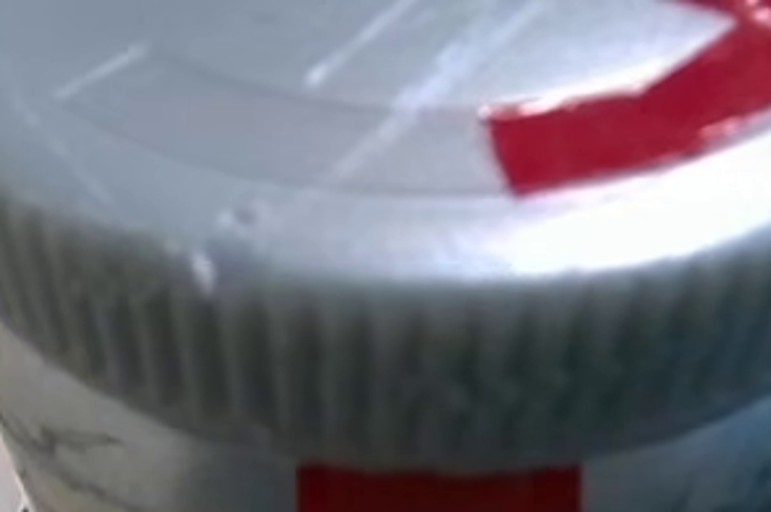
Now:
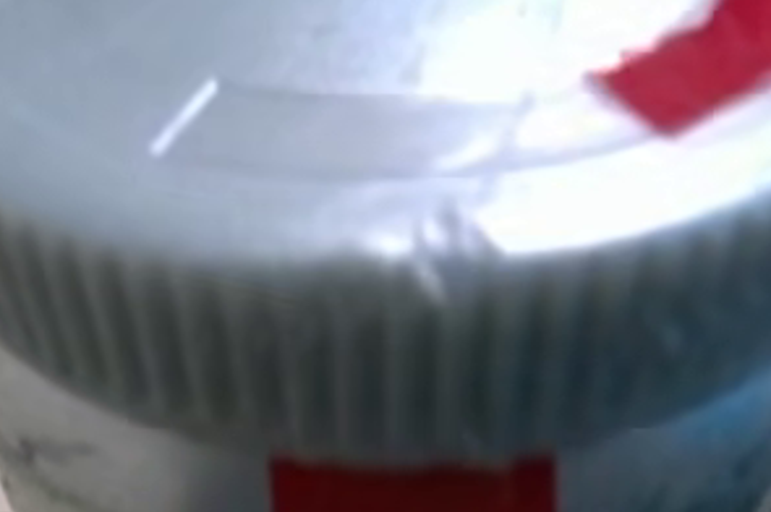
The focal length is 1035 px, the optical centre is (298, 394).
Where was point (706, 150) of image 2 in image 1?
moved
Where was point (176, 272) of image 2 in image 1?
moved
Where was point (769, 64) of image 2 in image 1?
moved
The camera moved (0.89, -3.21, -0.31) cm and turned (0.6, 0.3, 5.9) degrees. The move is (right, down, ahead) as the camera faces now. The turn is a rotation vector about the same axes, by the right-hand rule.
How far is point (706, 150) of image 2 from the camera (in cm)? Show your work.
In image 1: it moved, so can't triangulate
Depth ≈ 4.6 cm
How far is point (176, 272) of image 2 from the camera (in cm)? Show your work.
In image 1: it moved, so can't triangulate
Depth ≈ 4.5 cm
